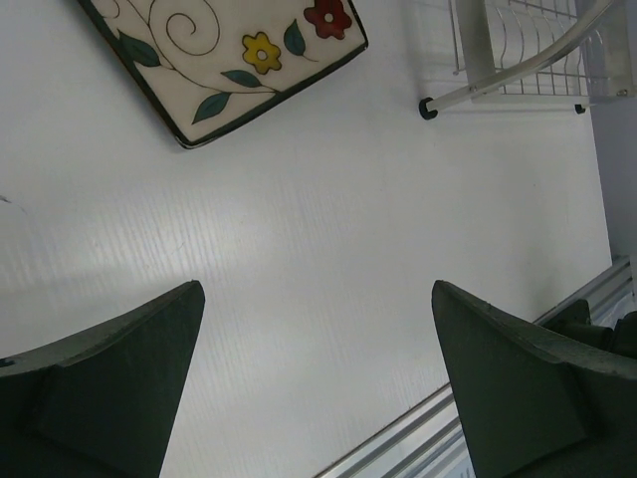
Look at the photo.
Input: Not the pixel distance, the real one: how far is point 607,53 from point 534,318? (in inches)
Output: Approx. 16.4 inches.
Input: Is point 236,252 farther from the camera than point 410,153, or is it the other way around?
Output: Point 410,153.
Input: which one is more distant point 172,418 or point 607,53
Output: Point 607,53.
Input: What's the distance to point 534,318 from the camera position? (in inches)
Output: Approx. 21.4 inches.
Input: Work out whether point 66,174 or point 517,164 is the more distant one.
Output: Point 517,164.
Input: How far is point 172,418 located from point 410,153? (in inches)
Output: Approx. 14.0 inches.
